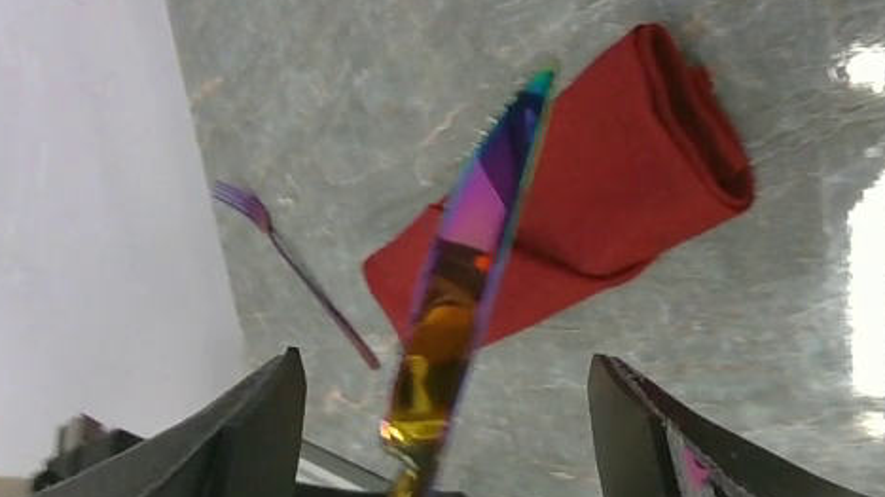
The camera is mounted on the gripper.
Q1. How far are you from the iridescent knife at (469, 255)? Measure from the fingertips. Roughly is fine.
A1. 1 in

